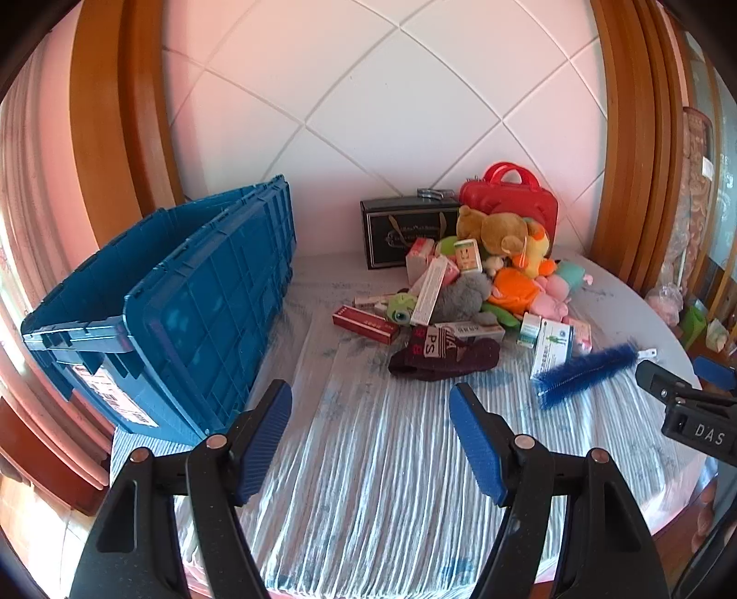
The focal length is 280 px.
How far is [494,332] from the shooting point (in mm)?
502

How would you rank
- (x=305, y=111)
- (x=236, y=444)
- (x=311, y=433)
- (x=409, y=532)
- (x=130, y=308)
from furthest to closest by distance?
(x=305, y=111) > (x=311, y=433) > (x=409, y=532) > (x=130, y=308) > (x=236, y=444)

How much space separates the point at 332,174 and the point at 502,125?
55.0cm

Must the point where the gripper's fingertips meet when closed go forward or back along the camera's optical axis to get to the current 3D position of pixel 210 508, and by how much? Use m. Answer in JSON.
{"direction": "back", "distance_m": 0.085}

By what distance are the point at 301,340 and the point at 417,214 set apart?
0.430 m

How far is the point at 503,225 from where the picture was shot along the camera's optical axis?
0.515m

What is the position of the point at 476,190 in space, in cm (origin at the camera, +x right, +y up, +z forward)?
(29.3, 32.4, 67.5)

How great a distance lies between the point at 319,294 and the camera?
28.21 inches

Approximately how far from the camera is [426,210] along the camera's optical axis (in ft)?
2.290

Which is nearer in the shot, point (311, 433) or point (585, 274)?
point (311, 433)

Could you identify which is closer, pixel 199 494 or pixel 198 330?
pixel 199 494

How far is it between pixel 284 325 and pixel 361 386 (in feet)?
0.836

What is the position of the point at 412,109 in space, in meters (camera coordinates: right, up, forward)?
(0.126, 0.567, 0.645)

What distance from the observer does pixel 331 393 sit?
45.9 cm

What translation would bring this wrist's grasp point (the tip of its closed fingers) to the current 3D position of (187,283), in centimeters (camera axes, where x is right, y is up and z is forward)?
(-18.4, 6.3, 11.6)

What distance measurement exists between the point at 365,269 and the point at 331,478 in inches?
22.93

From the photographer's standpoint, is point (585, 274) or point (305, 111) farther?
point (305, 111)

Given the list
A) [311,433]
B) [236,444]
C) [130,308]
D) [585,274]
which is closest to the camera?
[236,444]

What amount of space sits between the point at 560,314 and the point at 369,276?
49.3 cm

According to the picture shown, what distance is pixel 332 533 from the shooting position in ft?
0.884

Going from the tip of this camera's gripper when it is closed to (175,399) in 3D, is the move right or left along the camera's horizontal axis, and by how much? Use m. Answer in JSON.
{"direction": "left", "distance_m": 0.198}

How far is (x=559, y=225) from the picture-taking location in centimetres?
83.9

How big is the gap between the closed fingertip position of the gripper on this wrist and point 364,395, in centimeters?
33.9

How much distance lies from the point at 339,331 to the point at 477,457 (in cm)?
52.0

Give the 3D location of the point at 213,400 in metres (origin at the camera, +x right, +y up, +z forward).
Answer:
(-0.197, -0.114, 0.311)

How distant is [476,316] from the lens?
51.5 centimetres

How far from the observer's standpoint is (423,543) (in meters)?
0.250
